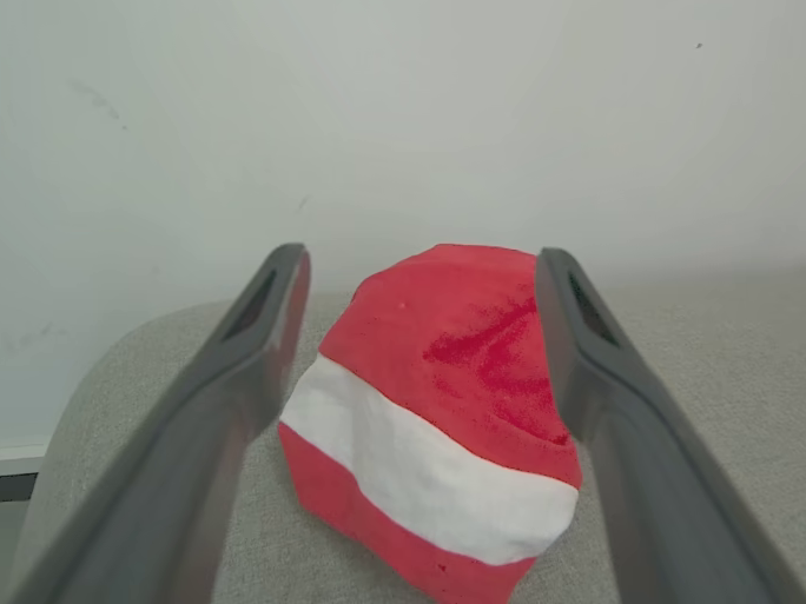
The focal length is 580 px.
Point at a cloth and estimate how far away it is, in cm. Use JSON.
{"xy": [422, 431], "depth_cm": 21.2}
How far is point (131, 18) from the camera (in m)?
0.407
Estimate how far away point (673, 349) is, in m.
0.385
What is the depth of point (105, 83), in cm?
42.4
